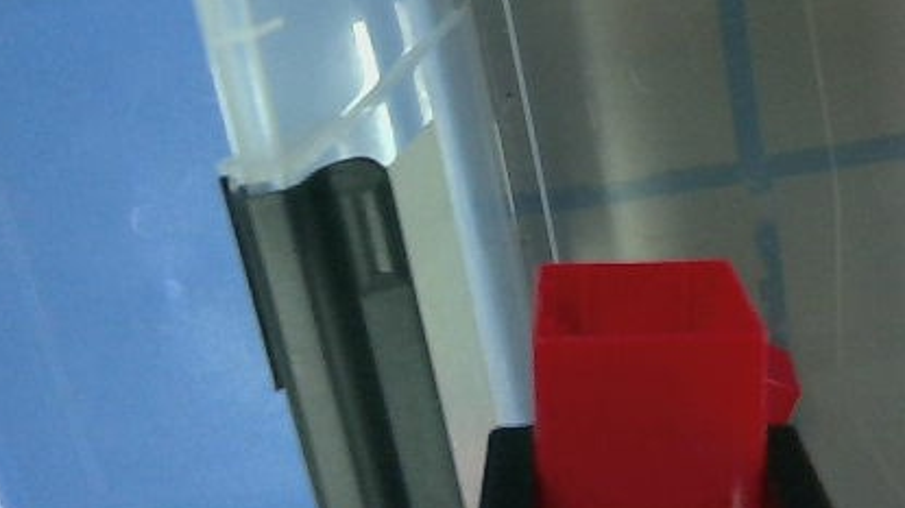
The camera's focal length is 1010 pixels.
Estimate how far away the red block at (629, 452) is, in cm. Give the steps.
Actual span ≈ 3.1 cm
Edges: (535, 452), (766, 452)
Span in the image = 766 - 535 = 231 px
Depth = focal length × actual span / span in the image = 1010 × 3.1 / 231 = 13.6 cm
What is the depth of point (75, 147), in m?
0.389
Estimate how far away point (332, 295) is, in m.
0.219
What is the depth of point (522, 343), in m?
0.395
